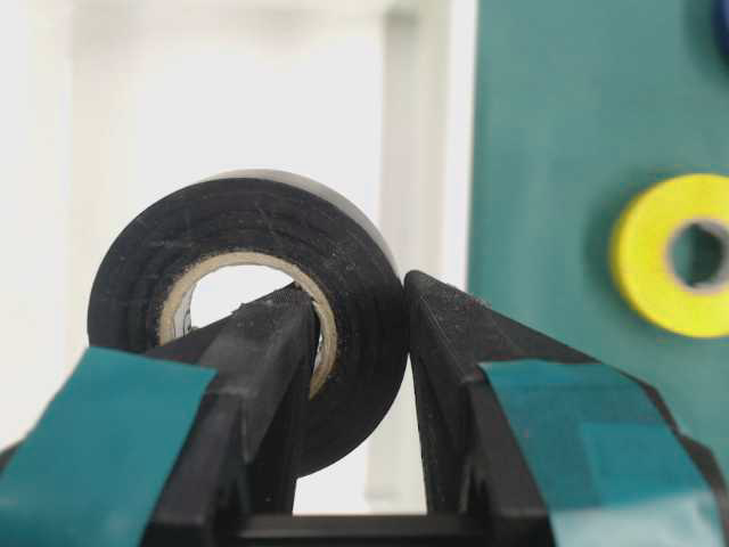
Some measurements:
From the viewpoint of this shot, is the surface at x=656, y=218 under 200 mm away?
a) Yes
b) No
b)
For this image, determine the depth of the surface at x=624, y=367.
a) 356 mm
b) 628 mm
a)
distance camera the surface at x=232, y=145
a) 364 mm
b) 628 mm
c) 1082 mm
a)
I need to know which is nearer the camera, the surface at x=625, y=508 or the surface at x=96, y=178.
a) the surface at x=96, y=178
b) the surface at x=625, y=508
b)
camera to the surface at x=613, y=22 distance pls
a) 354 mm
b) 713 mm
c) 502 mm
a)
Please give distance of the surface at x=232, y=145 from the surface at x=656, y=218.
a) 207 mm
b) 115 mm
a)
